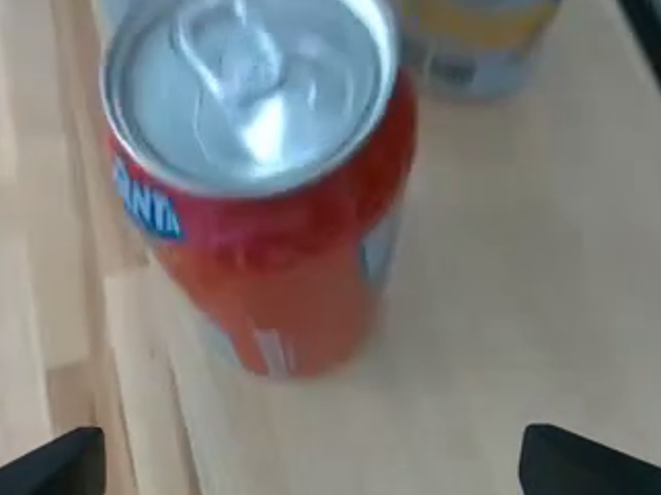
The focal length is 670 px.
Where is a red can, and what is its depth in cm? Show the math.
Pixel: (257, 87)
Edge pixels: (113, 171), (407, 171)
Size in pixels = 407 - 113 = 294 px
Physical size ≈ 5.7 cm
Depth = focal length · physical size / size in pixels = 670 · 5.7 / 294 = 13.0 cm
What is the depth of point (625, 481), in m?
0.082
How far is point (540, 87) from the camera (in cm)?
25.0
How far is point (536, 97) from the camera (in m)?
0.249
